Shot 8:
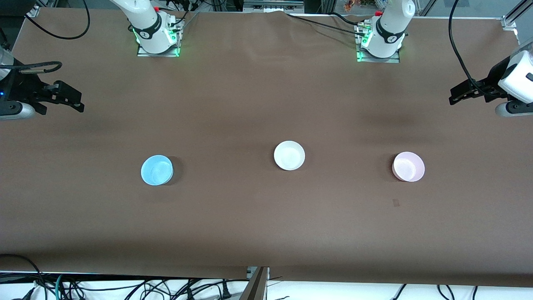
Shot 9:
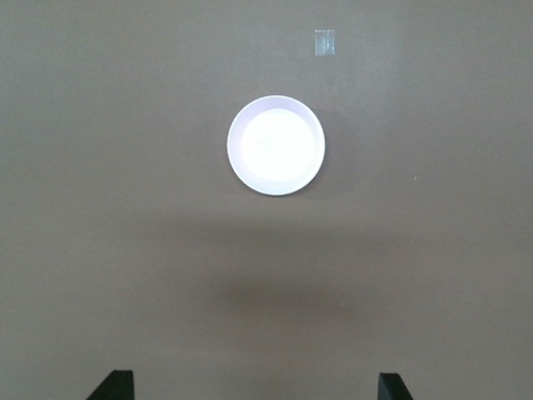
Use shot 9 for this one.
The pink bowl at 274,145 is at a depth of 21.5in.
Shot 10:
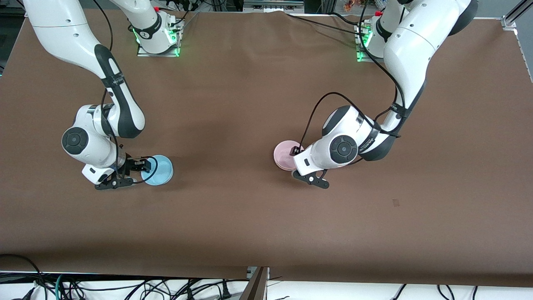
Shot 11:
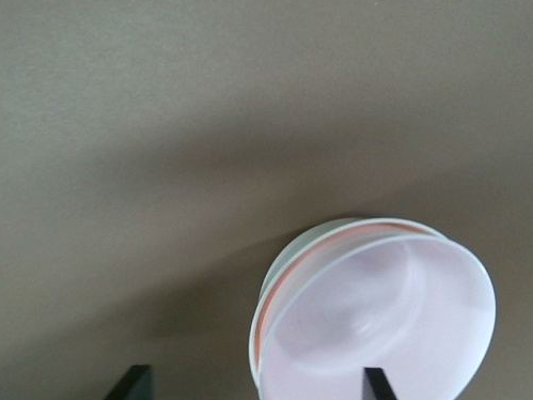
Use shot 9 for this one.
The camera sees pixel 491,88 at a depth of 20.4in.
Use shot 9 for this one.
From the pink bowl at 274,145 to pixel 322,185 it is 3.2in.
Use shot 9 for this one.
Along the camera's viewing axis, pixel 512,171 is 21.0in out.
